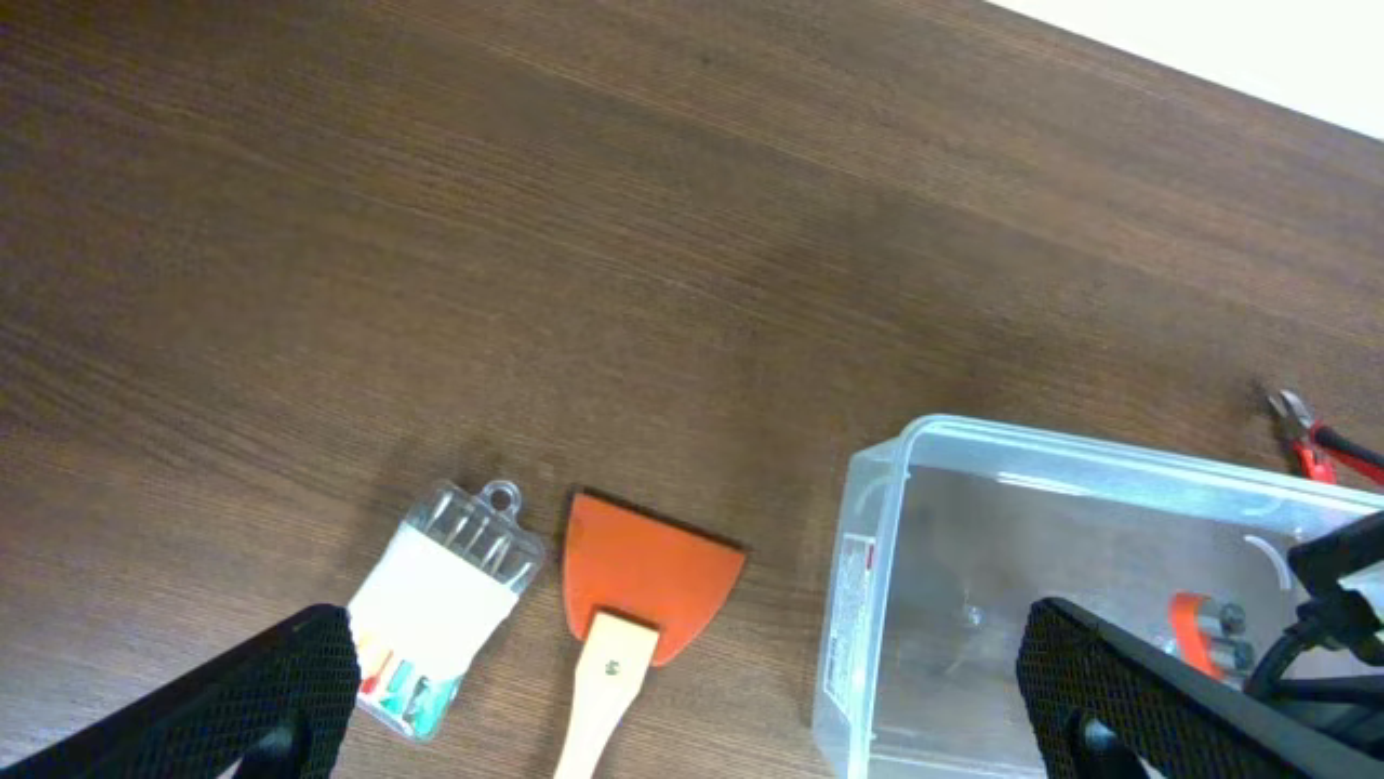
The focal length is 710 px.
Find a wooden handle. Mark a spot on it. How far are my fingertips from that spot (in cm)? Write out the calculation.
Where the fingertips would meet: pixel (687, 639), depth ≈ 9.5 cm
Wooden handle: pixel (617, 652), depth ≈ 35.5 cm
Ahead = object depth - fingertip depth = 35.5 - 9.5 = 26.0 cm
Right of the fingertips ≈ -3.8 cm
Down from the fingertips ≈ 9.8 cm
Total distance = √(ahead² + right² + down²) = √(26.0² + (-3.8)² + 9.8²) = 28.0 cm
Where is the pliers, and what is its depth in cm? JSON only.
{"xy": [1313, 440], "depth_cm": 43.4}
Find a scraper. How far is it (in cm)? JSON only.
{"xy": [651, 574], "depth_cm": 37.0}
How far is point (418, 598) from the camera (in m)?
0.331
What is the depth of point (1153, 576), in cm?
41.3
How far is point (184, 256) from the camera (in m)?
0.375
